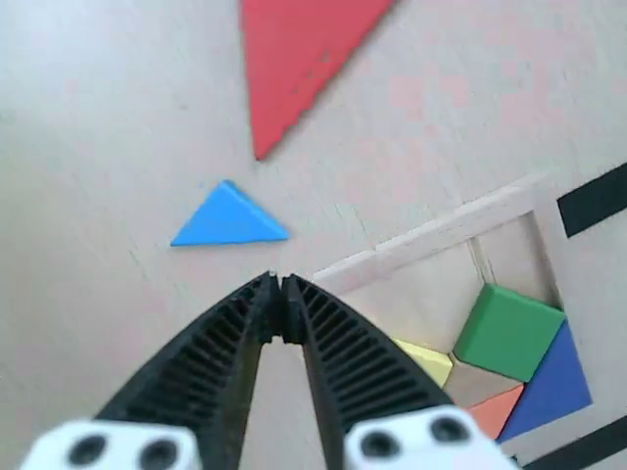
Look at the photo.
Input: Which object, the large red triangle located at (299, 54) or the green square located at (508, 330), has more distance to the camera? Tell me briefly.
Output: Looks like the green square.
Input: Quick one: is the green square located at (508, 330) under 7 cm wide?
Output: yep
